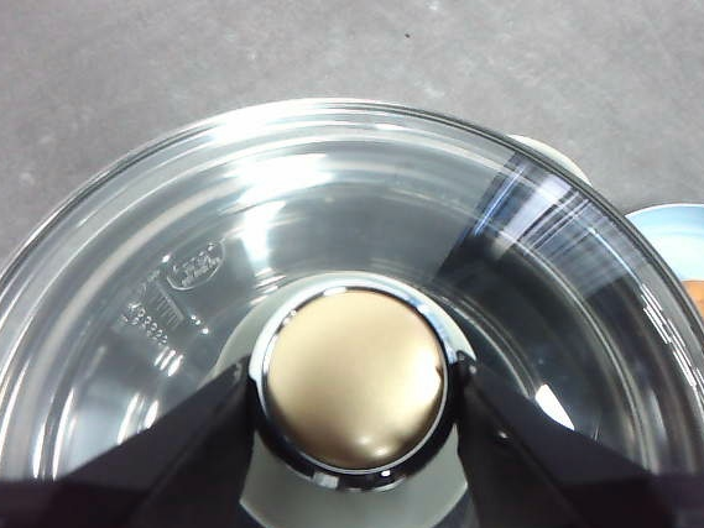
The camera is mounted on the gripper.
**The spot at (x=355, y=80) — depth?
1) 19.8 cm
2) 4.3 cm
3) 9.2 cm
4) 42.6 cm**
4)

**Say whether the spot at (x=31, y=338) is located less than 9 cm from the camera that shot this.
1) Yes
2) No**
2)

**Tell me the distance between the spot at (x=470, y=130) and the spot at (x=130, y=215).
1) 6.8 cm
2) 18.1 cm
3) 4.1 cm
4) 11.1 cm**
4)

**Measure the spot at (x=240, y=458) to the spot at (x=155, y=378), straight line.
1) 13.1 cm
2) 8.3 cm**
2)

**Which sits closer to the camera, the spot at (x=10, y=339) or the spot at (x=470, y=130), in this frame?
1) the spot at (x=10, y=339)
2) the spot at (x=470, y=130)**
1)

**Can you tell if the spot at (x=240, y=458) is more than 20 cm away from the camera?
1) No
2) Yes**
1)

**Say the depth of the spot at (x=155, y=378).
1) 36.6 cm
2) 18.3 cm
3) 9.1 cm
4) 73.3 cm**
2)

